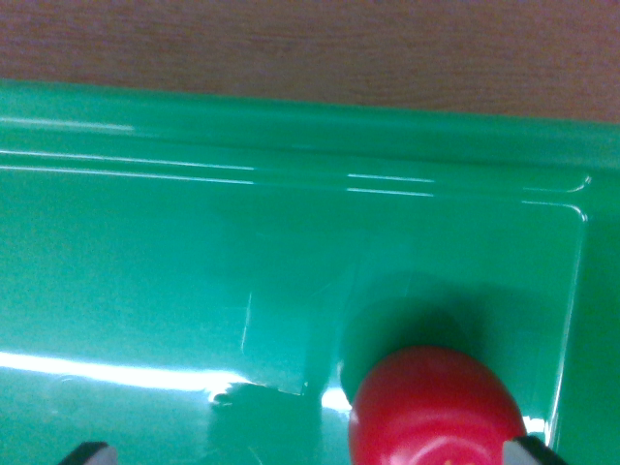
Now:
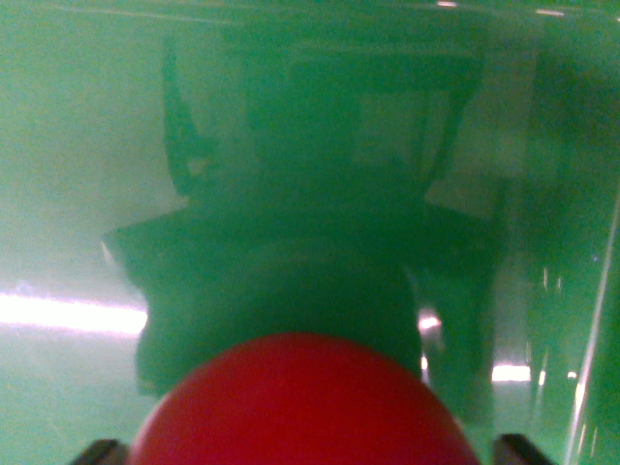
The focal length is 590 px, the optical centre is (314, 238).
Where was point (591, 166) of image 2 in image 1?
[557, 270]
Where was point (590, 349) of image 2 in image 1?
[561, 359]
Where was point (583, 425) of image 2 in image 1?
[560, 400]
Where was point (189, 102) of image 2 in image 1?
[372, 240]
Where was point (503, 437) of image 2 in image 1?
on the gripper
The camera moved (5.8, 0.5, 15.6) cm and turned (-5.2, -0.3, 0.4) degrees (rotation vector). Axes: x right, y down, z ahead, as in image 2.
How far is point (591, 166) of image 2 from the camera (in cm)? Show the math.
Same point in image 1: (557, 270)
Lens distortion: small
Without the rotation = (557, 270) rotated by (5.2, 0.3, -0.4) degrees = (560, 215)
Parallax in y = 215 - 166 = 49 px
Pixels from centre = 215 - 238 = -23 px
Depth = (focal length * move down - pixels from centre * move ahead) / parallax = (590 * 0.5 - (-23) * 15.6) / 49 = (295 - (-358.8)) / 49 = 653.8 / 49 = 13.3 cm
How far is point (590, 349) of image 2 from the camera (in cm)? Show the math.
Same point in image 1: (561, 359)
Lens distortion: small
Without the rotation = (561, 359) rotated by (5.2, 0.3, -0.4) degrees = (562, 303)
Parallax in y = 303 - 349 = -46 px
Pixels from centre = 303 - 238 = 65 px
Depth = (focal length * move down - pixels from centre * move ahead) / parallax = (590 * 0.5 - 65 * 15.6) / (-46) = (295 - 1014) / (-46) = -719 / (-46) = 15.6 cm
